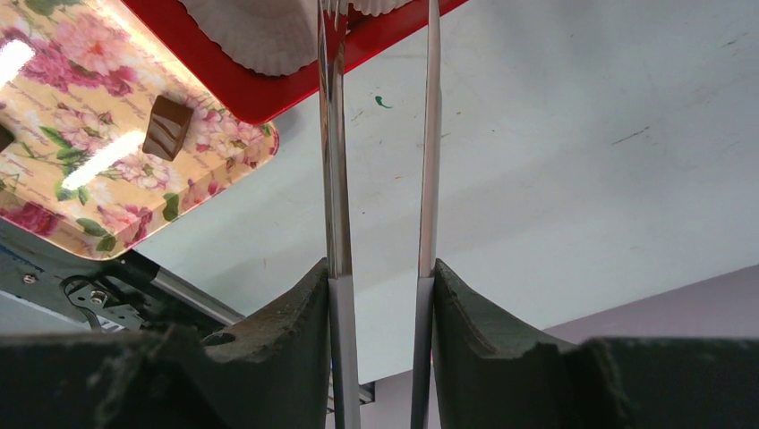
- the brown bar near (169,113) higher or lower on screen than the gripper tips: higher
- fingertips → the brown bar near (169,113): 167 millimeters
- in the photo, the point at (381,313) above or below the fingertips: below
